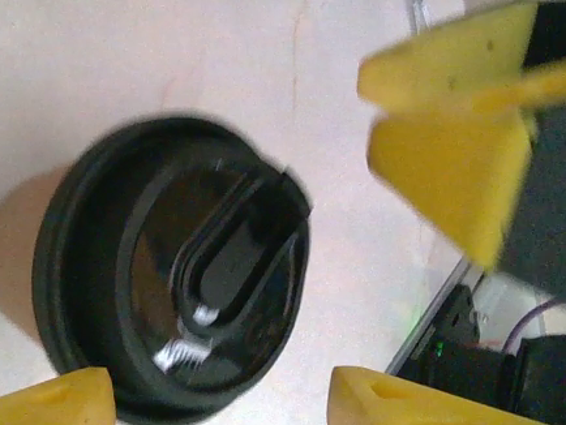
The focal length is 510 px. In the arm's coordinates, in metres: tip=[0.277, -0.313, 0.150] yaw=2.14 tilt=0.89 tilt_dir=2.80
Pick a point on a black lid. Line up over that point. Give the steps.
Black lid: pixel (172, 249)
Spot straight below the gripper: (126, 363)
Error right in the picture ≈ 0.015 m
Error up in the picture ≈ 0.025 m
Picture right, in the arm's axes = (cos(yaw), sin(yaw)) = (cos(2.14), sin(2.14)) = (-0.539, 0.842)
Picture up, in the arm's axes = (-sin(yaw), cos(yaw)) = (-0.842, -0.539)
Move = error right × picture right + error up × picture up = 0.015 × (-0.539, 0.842) + 0.025 × (-0.842, -0.539) = (-0.029, -0.001) m
New position = tip + move = (0.277, -0.313) + (-0.029, -0.001) = (0.248, -0.314) m
Distance to move = √((-0.029)² + (-0.001)²) = 0.029 m
Lined up already (within 0.02 m)? 0.029 ≥ 0.02, so no
